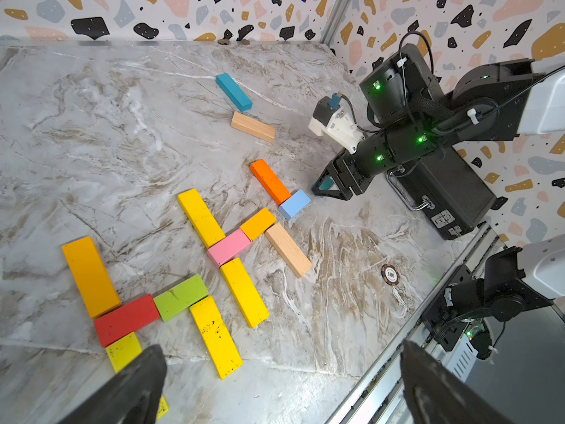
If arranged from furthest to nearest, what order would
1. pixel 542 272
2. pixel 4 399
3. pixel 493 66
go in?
pixel 542 272
pixel 493 66
pixel 4 399

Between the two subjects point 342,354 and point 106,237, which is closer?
point 106,237

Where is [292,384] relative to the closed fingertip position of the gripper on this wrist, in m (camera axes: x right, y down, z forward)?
(0.014, 0.160, 0.214)

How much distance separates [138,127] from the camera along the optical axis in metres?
0.407

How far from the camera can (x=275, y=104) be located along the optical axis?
57.3 cm

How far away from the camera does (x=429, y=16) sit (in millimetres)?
621

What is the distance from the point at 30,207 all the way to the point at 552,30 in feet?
3.041

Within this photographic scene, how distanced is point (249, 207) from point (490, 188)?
0.646m

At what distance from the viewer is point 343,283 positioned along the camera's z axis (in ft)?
1.338

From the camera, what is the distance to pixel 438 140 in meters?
0.299

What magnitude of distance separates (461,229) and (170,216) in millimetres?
581

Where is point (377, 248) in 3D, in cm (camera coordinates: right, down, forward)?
(19.0, 7.0, 47.3)

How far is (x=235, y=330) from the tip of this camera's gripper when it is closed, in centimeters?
24.8

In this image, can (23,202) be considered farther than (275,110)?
No

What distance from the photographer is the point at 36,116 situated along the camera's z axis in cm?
35.3

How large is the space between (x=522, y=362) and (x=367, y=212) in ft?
1.365

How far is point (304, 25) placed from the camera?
73.6 cm

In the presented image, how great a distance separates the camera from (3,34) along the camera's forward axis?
0.394 meters

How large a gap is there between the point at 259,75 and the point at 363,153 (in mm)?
377

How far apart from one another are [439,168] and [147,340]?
64.9cm

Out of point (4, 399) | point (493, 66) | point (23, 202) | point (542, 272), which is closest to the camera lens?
point (4, 399)

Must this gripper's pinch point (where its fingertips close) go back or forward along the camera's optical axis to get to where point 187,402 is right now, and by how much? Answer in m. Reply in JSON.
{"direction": "forward", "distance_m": 0.168}

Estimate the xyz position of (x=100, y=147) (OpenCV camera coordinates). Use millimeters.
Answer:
(-278, -91, 366)

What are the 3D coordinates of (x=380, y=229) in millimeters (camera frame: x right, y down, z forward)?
(207, 35, 502)

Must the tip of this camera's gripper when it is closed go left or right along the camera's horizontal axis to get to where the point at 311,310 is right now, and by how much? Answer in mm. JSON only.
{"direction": "right", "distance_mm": 46}

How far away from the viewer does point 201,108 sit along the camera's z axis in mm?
480

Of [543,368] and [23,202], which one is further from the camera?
[543,368]
